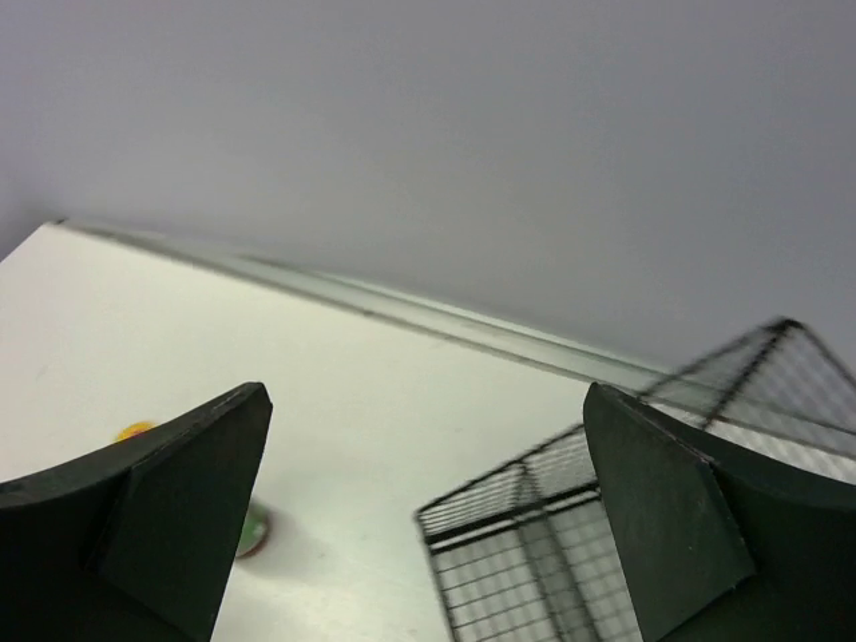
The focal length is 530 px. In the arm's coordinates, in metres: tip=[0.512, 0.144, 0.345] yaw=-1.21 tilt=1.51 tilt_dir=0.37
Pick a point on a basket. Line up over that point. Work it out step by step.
Basket: at (518, 541)
Going straight down, the gripper lands at: (454, 604)
Offset right in the image ≈ 0.054 m
Offset up in the image ≈ 0.048 m
Image right, in the arm's axes = (cos(yaw), sin(yaw)) = (cos(-1.21), sin(-1.21)) = (0.353, -0.936)
Image up, in the arm's axes = (-sin(yaw), cos(yaw)) = (0.936, 0.353)
Move = offset right × image right + offset up × image up = 0.054 × (0.353, -0.936) + 0.048 × (0.936, 0.353) = (0.064, -0.034) m
New position = tip + move = (0.512, 0.144) + (0.064, -0.034) = (0.576, 0.110) m
Distance to move = √(0.064² + (-0.034)²) = 0.072 m
Already lined up (within 0.02 m)? 0.072 ≥ 0.02, so no
